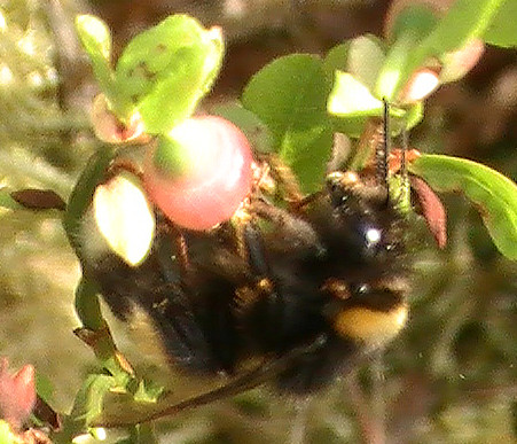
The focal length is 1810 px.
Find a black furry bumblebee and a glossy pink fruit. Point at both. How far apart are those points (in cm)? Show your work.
Black furry bumblebee: at (274, 285), depth ≈ 10.0 cm
Glossy pink fruit: at (200, 172), depth ≈ 8.8 cm
Offset across the image ≈ 0.7 cm
Depth offset = 10.0 - 8.8 = 1.2 cm
Distance = √(offset across the image² + depth offset²) = √(0.7² + 1.2²) = 1.4 cm
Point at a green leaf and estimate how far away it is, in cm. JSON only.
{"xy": [295, 113], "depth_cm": 10.5}
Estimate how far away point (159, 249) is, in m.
0.101
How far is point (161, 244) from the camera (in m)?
0.101
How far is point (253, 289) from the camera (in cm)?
10.1
